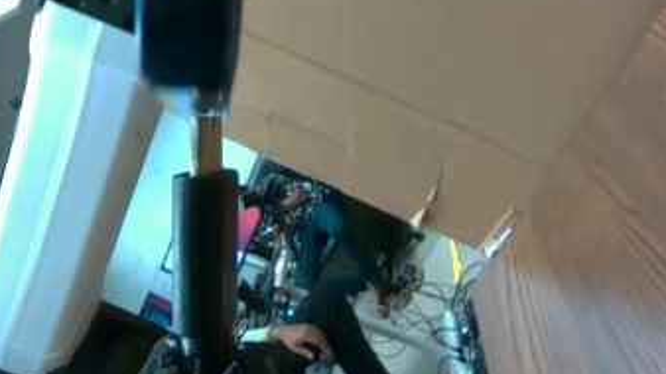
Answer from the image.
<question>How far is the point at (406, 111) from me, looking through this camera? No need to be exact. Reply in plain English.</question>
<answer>Depth: 833 millimeters.</answer>
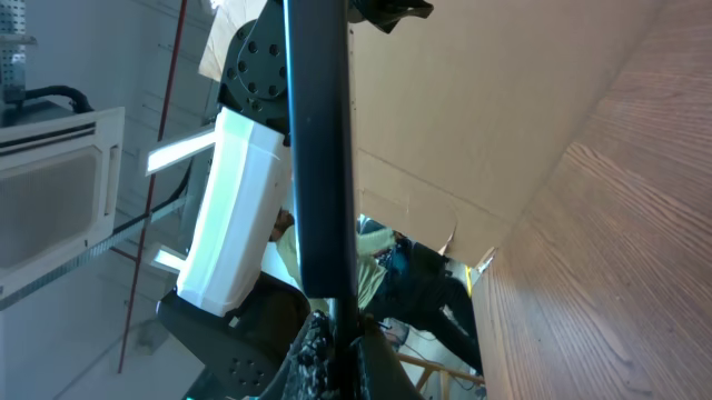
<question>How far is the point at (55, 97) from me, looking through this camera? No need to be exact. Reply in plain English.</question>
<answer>Depth: 2091 millimeters.</answer>
